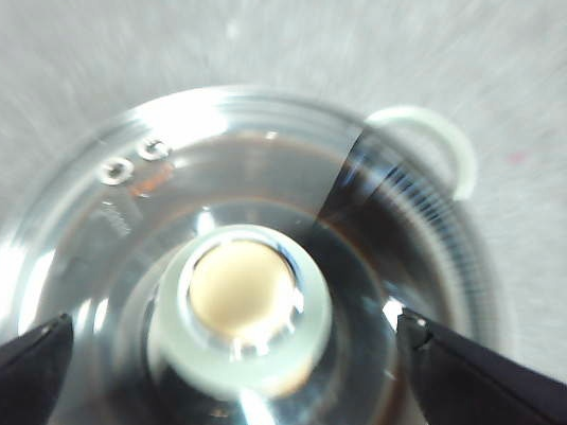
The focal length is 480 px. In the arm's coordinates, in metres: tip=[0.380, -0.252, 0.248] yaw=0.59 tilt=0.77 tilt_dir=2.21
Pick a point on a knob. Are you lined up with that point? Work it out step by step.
Knob: pixel (238, 313)
Where the gripper would land if lowered vertically: (242, 354)
Error right in the image ≈ -0.001 m
Error up in the image ≈ 0.014 m
Image right, in the arm's axes = (cos(yaw), sin(yaw)) = (cos(0.59), sin(0.59)) = (0.831, 0.556)
Image up, in the arm's axes = (-sin(yaw), cos(yaw)) = (-0.556, 0.831)
Move = error right × image right + error up × image up = -0.001 × (0.831, 0.556) + 0.014 × (-0.556, 0.831) = (-0.009, 0.011) m
Goal = tip + move = (0.380, -0.252) + (-0.009, 0.011) = (0.371, -0.241) m
Length of the move = √((-0.009)² + 0.011²) = 0.014 m
Lined up (within 0.02 m)? 0.014 < 0.02, so yes
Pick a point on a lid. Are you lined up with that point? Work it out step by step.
Lid: pixel (78, 238)
Where the gripper would land if lowered vertically: (242, 354)
Error right in the image ≈ -0.088 m
Error up in the image ≈ 0.070 m
Image right, in the arm's axes = (cos(yaw), sin(yaw)) = (cos(0.59), sin(0.59)) = (0.831, 0.556)
Image up, in the arm's axes = (-sin(yaw), cos(yaw)) = (-0.556, 0.831)
Move = error right × image right + error up × image up = -0.088 × (0.831, 0.556) + 0.070 × (-0.556, 0.831) = (-0.112, 0.009) m
Goal = tip + move = (0.380, -0.252) + (-0.112, 0.009) = (0.268, -0.243) m
Length of the move = √((-0.112)² + 0.009²) = 0.112 m
Lined up (within 0.02 m)? 0.112 ≥ 0.02, so no
